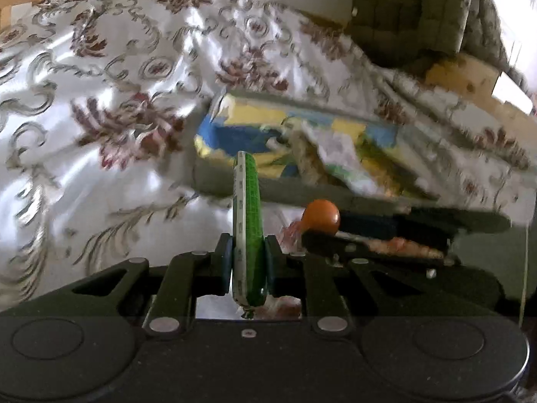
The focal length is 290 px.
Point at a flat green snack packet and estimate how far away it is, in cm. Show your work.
Position in the image: (248, 215)
Edges: (232, 234), (263, 232)
Size in the image = sqrt((263 - 232)^2 + (234 - 232)^2) = 31 px
Actual size: about 1.6 cm
Depth = focal length * actual size / size in the image = 290 * 1.6 / 31 = 15.0 cm
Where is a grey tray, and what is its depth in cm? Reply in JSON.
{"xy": [290, 188], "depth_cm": 27.8}
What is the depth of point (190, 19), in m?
0.525
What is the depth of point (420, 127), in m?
0.518
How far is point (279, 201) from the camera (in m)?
0.283
